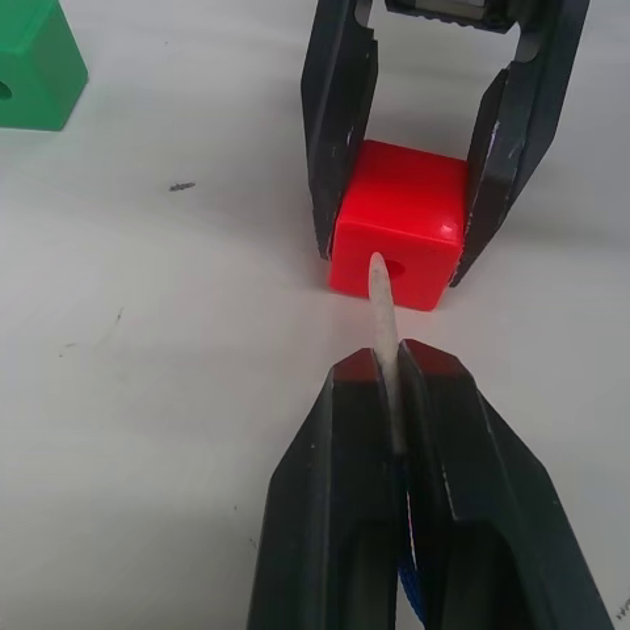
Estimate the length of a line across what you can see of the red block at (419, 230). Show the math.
True size ≈ 2.8 cm
Endpoints: (339, 213), (463, 240)
Size in the image = √((463 − 339)² + (240 − 213)²) = 127 px
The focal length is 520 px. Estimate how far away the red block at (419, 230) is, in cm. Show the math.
Depth = focal length × true size / size in the image = 520 × 2.8 / 127 = 11.5 cm
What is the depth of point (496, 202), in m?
0.115
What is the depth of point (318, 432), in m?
0.071
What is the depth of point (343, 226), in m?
0.115
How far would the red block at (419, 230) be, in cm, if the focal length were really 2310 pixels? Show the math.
Depth = focal length × true size / size in the image = 2310 × 2.8 / 127 = 50.9 cm
